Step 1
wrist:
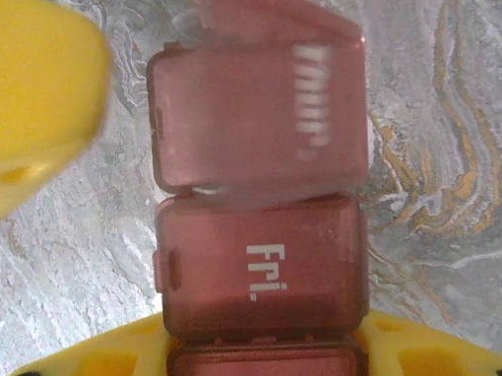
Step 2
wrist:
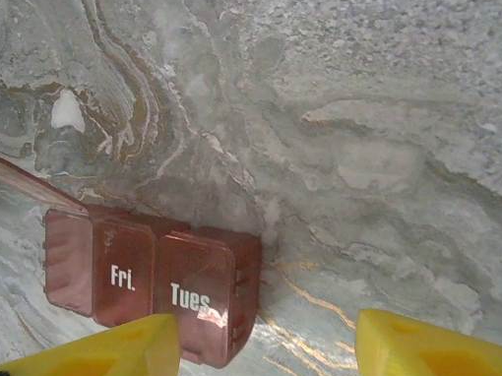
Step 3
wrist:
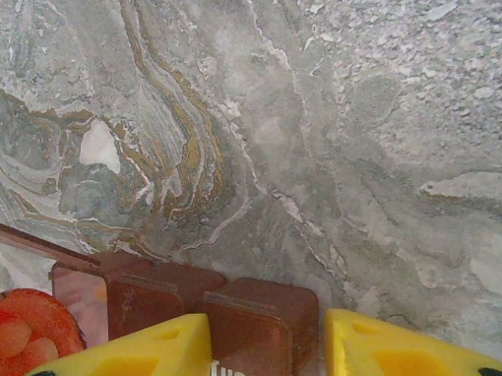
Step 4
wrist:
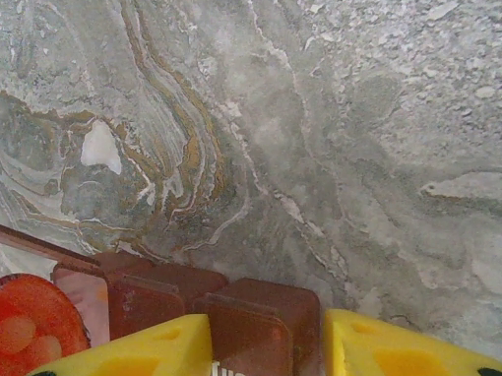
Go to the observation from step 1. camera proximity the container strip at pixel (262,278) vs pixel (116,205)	The container strip at pixel (262,278).
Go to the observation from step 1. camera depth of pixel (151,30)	17.3 centimetres.
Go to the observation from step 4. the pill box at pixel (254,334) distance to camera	8.9 centimetres.
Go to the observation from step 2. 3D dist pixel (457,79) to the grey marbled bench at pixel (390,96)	1.8 centimetres.
